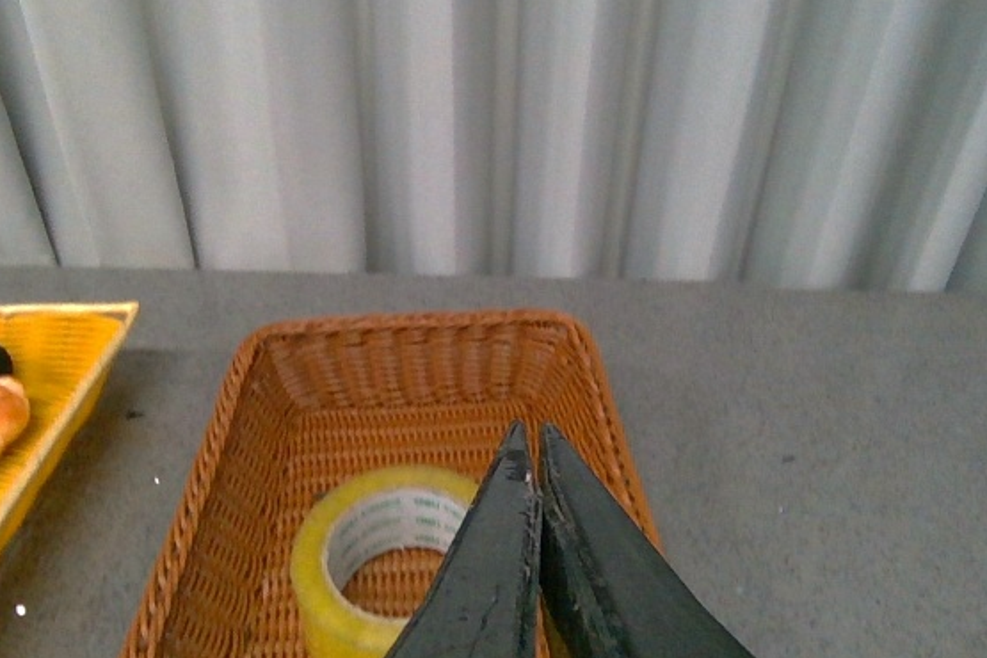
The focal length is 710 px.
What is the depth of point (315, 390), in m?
0.509
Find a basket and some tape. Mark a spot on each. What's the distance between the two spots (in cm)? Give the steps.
Basket: at (240, 447), depth ≈ 42.8 cm
Tape: at (361, 553), depth ≈ 38.8 cm
Gap across the image ≈ 9.3 cm
Depth gap = 42.8 - 38.8 = 4.0 cm
Total distance = √(gap across the image² + depth gap²) = √(9.3² + 4.0²) = 10.1 cm
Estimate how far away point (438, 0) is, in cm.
57.5
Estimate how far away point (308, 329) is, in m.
0.500
